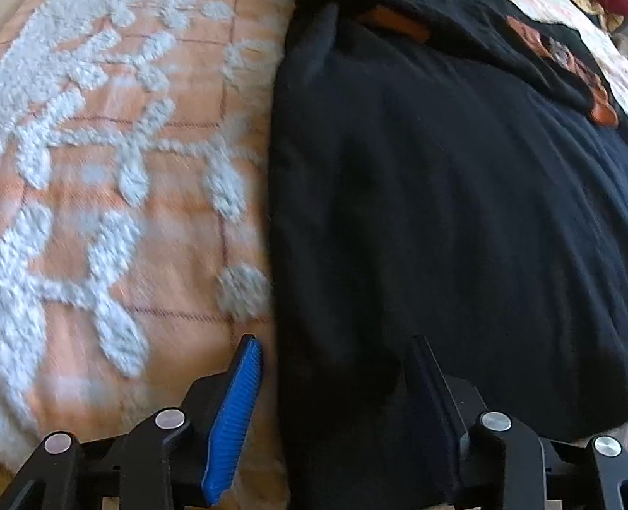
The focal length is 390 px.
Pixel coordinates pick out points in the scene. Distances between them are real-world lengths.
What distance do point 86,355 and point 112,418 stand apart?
0.070ft

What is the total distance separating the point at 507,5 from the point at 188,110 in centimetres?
42.8

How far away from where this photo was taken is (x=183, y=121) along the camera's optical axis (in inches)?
5.78

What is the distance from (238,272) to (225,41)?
139mm

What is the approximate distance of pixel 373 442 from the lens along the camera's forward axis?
11.4 cm

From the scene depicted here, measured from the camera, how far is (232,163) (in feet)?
0.47

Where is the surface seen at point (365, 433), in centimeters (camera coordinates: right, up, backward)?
(1.6, -5.7, -11.5)

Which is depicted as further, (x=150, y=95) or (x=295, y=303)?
(x=150, y=95)

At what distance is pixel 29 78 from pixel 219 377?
172 mm

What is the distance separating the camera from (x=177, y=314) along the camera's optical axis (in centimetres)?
11.7

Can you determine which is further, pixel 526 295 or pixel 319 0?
pixel 319 0

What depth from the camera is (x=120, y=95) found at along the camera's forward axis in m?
0.15

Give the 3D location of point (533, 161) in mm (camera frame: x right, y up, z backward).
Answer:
(121, 51, -185)

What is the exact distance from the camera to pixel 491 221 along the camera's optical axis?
159mm

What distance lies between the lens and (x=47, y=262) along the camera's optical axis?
0.11 meters

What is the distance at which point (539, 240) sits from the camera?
163mm

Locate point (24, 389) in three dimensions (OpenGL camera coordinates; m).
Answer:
(-0.091, -0.042, -0.092)

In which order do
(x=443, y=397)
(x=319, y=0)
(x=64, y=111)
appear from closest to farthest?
(x=443, y=397), (x=64, y=111), (x=319, y=0)

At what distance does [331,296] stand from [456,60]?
18.6cm

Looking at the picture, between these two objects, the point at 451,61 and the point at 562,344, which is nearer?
the point at 562,344

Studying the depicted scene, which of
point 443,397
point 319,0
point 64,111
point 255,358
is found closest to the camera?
point 443,397

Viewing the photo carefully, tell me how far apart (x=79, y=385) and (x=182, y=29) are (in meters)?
0.19

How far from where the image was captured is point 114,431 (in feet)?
0.33
